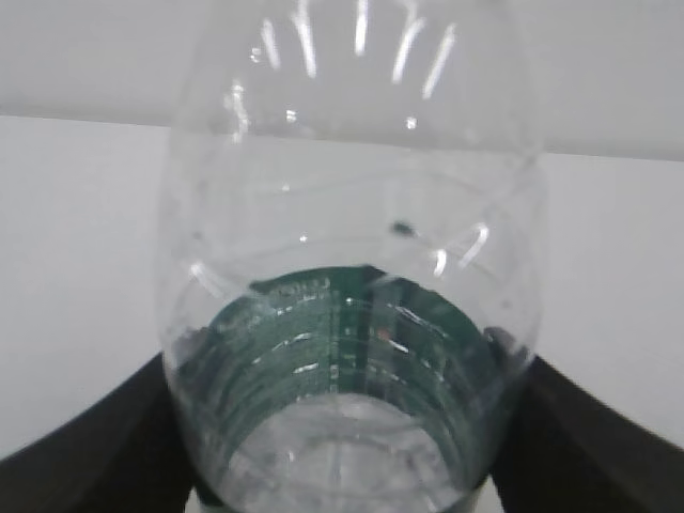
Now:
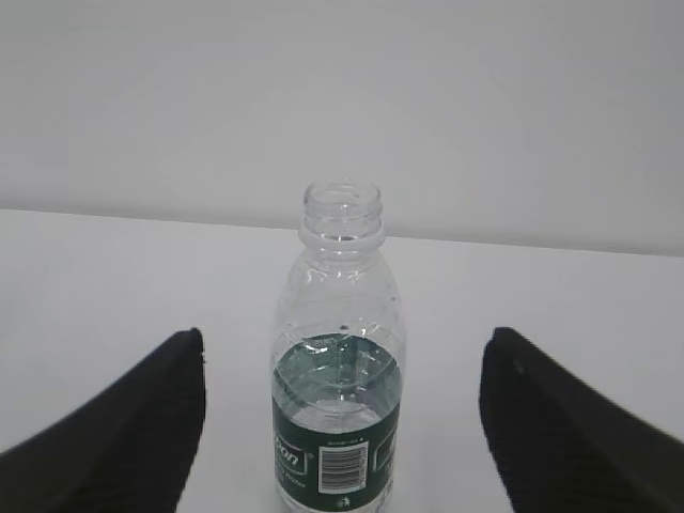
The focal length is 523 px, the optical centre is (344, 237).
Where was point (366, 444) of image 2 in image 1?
out of view
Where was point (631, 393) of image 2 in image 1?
out of view
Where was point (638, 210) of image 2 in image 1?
out of view
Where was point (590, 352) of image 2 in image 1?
out of view
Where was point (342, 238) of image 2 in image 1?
out of view
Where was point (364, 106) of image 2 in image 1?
out of view
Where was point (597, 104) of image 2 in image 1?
out of view
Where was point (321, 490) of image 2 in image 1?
out of view
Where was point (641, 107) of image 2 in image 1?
out of view
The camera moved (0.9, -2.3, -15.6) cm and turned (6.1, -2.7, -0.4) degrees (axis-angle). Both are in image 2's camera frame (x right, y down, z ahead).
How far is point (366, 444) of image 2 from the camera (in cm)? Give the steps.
In image 1: out of view, so can't triangulate
Depth ≈ 22.2 cm
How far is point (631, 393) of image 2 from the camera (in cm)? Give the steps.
In image 1: out of view, so can't triangulate
Depth ≈ 34.5 cm
